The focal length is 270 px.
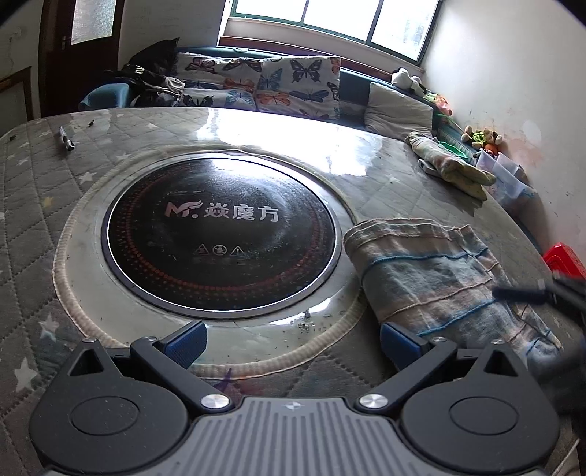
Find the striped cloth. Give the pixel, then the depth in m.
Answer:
(432,271), 0.201 m

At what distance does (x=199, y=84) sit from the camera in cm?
132.5

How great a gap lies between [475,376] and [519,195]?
1.791 m

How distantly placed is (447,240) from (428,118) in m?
2.037

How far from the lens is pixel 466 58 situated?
1.556 meters

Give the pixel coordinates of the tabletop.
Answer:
(44, 205)

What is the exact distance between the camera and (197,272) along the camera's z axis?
198 millimetres

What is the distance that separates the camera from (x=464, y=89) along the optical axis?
1692 mm

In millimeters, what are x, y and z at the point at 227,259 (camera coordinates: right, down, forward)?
(-54, 1, 215)

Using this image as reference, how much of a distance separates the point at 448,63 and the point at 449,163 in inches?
96.75

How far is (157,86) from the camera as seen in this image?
110.2 centimetres

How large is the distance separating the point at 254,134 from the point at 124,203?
0.805 ft

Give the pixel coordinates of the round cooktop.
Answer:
(220, 234)

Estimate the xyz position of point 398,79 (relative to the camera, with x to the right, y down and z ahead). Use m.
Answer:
(0.823, -1.421, 1.710)

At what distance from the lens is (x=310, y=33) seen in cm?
181.3

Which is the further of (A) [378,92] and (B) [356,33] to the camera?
(B) [356,33]

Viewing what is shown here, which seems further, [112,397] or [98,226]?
[98,226]

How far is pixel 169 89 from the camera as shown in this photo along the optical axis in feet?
3.742

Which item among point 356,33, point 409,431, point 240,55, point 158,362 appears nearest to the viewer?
point 409,431

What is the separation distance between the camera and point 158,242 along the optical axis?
0.209 m
